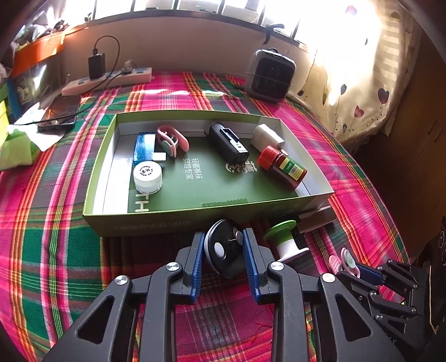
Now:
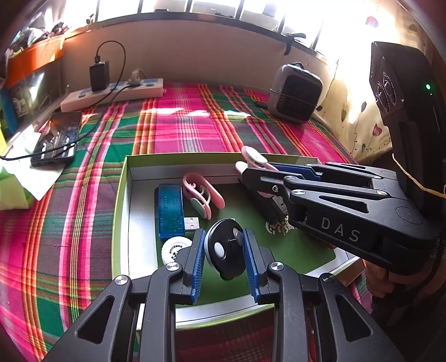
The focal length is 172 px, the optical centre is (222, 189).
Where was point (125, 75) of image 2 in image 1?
[119, 65]
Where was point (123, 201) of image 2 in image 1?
[109, 144]
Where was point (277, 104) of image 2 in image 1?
[252, 84]
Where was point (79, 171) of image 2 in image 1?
[77, 133]
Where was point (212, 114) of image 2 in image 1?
[192, 93]
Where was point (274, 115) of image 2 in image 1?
[251, 94]
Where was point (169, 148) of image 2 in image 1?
hidden
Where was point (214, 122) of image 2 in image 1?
[192, 98]
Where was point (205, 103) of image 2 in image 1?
[187, 85]
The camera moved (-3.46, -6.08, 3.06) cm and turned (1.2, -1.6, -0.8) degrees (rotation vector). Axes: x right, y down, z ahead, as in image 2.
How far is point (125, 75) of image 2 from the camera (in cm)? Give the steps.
Match in image 1: (119, 65)
Lens distortion: too large to triangulate
Depth by eye ~ 35.4 cm
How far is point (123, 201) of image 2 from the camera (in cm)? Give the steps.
Match in image 1: (109, 144)
Lens distortion: too large to triangulate
Depth by eye ~ 13.0 cm
